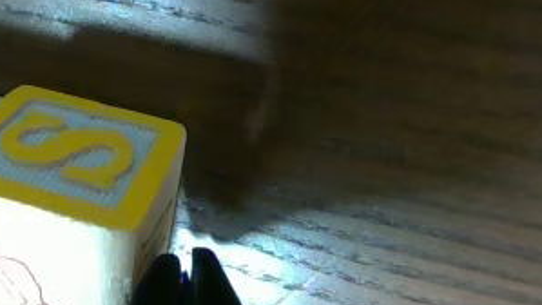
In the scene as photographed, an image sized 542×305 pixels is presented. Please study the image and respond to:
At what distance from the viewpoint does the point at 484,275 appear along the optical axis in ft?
0.338

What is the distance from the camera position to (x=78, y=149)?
8.3 cm

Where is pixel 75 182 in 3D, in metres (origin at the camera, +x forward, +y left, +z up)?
(0.077, 0.026, -0.004)

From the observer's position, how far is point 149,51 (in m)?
0.090

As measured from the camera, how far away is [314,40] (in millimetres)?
87

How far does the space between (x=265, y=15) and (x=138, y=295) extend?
0.043 metres

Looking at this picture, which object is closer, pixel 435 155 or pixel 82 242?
pixel 82 242

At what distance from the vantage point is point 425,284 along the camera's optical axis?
105 millimetres

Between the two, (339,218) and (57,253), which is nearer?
(57,253)

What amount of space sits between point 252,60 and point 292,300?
0.149 ft

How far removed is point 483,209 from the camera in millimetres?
97

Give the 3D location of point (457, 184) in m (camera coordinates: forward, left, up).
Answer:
(0.096, -0.028, -0.004)

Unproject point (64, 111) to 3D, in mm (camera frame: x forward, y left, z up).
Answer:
(90, 33, 6)

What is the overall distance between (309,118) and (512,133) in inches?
1.12

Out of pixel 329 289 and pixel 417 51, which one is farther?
pixel 329 289

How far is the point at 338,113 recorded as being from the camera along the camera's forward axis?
92 millimetres

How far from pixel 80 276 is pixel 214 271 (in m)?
0.019

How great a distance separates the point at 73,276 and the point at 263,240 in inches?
1.50

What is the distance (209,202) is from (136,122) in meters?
0.020

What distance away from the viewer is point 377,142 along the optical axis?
9.4 cm

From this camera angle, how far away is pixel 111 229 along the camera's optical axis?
0.072m
